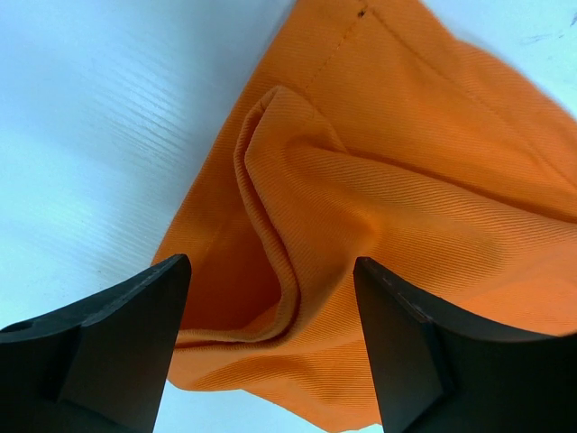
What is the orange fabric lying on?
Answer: A pale, shiny surface
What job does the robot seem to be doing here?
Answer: Handling or folding a cloth
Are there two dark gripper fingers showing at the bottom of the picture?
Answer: Yes, two dark gripper fingers are visible there.
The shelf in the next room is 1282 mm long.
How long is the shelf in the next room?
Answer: The shelf in the next room is 1282 mm long.
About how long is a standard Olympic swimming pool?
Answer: 50 metres
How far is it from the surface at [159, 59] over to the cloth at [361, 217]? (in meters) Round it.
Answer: Approximately 0.11 m.
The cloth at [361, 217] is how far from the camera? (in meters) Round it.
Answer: Approximately 0.16 m.
